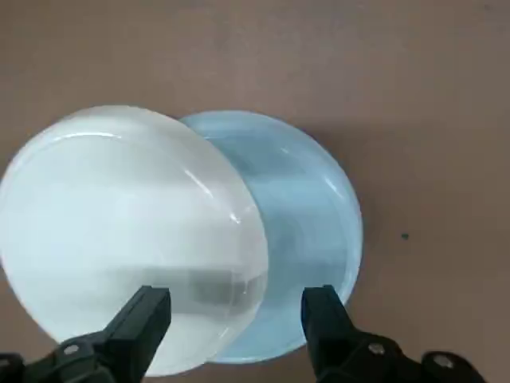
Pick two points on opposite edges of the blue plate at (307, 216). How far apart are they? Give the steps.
Real size ≈ 16.2 cm
Edge pixels: (265, 116), (292, 350)
Apparent size = sqrt((292 - 265)^2 + (350 - 116)^2) = 236 px
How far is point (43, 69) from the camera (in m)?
0.19
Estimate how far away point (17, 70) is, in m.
0.19
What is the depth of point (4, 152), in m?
0.20
